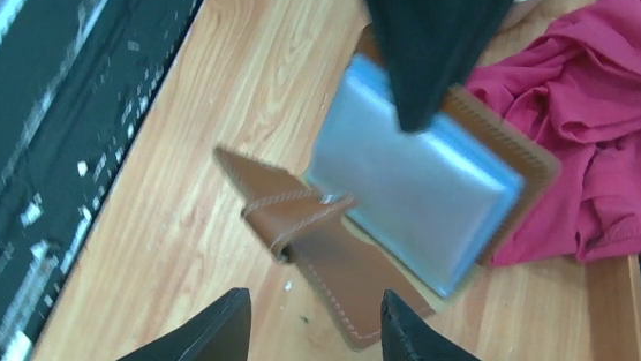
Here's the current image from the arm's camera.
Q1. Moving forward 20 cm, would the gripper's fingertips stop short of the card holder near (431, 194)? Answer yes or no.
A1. no

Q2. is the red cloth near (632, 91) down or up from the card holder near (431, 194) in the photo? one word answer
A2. up

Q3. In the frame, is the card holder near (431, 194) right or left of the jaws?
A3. right

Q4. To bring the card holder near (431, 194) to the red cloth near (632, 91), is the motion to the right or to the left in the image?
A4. right

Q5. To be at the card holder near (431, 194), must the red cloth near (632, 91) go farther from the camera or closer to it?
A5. closer

